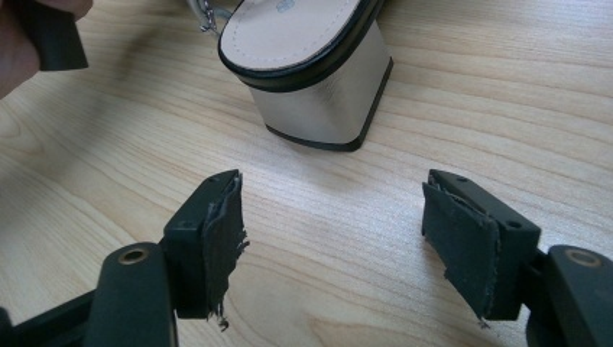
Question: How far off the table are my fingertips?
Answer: 0.018 m

